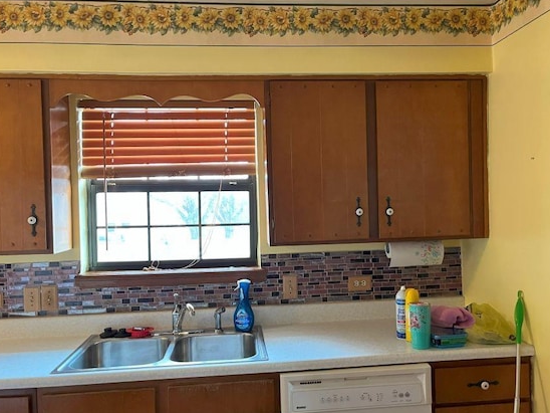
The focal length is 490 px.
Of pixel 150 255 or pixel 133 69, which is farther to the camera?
pixel 150 255

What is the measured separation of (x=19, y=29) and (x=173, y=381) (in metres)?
1.59

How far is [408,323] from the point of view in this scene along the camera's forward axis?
2.09m

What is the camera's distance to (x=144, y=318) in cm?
242

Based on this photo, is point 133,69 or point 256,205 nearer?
point 133,69

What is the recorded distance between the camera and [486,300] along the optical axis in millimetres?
2330

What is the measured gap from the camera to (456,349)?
1.98 m

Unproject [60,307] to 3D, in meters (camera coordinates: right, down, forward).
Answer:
(-1.03, 0.49, 2.40)

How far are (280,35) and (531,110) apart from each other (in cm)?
110

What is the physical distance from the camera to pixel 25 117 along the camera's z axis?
2155mm

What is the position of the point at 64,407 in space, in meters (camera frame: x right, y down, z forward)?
(-0.77, 0.74, 1.85)

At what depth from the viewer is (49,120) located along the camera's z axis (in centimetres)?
218

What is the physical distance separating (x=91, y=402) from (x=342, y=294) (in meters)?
1.25

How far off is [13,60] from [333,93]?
1380 millimetres

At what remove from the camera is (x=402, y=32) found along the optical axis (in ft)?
7.33

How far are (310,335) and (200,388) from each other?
589 millimetres

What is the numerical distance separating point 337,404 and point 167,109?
1.58 m

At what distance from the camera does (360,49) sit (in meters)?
2.23

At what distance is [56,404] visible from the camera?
1.84 meters

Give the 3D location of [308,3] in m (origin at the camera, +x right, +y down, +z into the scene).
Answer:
(0.15, -0.90, 2.19)

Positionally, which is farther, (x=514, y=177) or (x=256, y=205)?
(x=256, y=205)
